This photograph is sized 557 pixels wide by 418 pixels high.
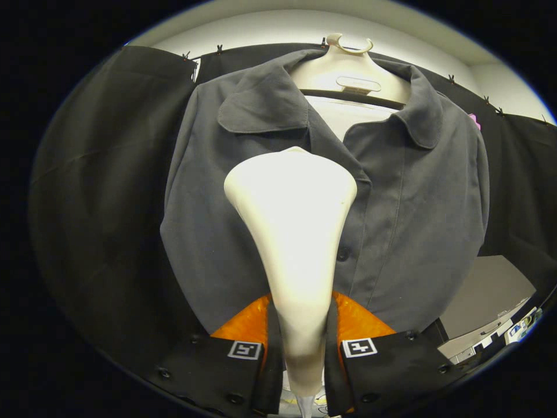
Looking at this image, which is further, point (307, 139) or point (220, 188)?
point (220, 188)

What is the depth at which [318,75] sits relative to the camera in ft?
0.54

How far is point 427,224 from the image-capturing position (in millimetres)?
173

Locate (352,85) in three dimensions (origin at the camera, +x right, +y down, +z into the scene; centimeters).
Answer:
(7.4, -15.7, 15.4)

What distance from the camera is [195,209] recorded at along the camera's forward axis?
0.695 ft

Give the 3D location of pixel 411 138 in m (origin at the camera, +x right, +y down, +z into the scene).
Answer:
(0.130, -0.085, 0.144)

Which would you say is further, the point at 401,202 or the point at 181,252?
the point at 181,252

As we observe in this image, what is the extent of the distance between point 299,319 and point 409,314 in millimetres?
242

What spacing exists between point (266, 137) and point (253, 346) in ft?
0.62

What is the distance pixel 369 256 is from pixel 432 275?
0.12 m

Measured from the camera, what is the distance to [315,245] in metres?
0.11

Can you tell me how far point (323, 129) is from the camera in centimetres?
15.8

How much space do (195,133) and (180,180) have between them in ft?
0.22

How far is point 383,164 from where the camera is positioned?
0.17 m

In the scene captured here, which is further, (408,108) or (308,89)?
(308,89)

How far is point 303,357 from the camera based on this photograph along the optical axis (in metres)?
0.09

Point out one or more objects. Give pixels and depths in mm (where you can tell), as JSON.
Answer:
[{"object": "dark button", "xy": [342, 253], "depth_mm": 191}, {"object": "dark grey collared shirt", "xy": [413, 220], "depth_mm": 174}, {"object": "white garment steamer", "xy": [292, 214], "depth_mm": 117}, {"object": "white hanger", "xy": [348, 64]}]

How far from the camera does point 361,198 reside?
177mm
